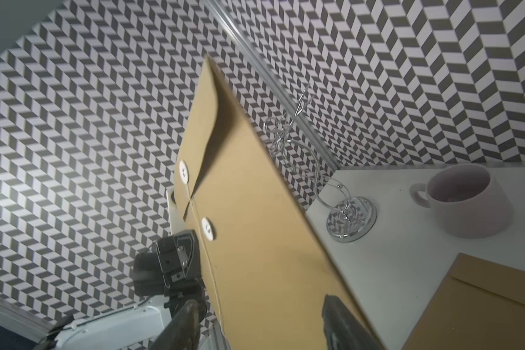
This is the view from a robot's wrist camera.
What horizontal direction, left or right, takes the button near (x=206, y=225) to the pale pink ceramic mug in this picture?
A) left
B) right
B
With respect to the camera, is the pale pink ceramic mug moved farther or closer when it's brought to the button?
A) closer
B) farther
A
